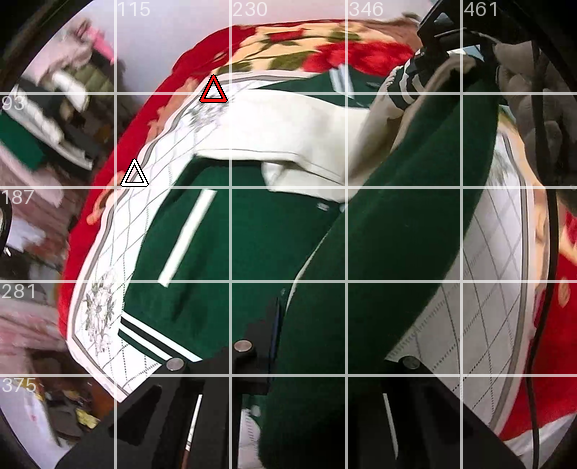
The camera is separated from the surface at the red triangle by 47.6cm.
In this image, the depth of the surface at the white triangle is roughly 42.1cm.
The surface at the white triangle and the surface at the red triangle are 31.5cm apart.
